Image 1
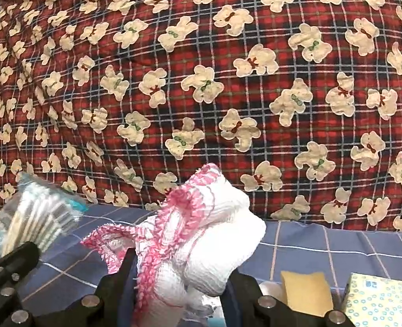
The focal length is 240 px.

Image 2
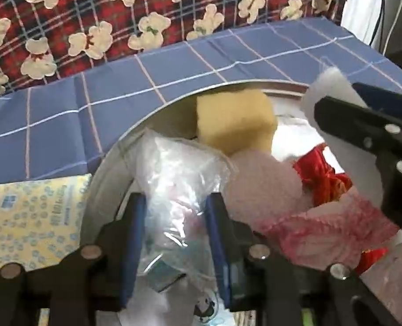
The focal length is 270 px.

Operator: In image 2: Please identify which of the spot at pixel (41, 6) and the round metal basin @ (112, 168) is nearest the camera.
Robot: round metal basin @ (112, 168)
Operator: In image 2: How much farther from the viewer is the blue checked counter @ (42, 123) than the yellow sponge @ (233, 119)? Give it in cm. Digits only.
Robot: 8.7
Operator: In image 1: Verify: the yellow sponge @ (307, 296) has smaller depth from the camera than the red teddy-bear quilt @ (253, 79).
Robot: yes
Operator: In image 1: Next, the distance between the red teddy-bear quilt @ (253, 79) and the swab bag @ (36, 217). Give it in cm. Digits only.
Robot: 37.1
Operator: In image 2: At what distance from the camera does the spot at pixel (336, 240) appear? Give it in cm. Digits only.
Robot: 14.8
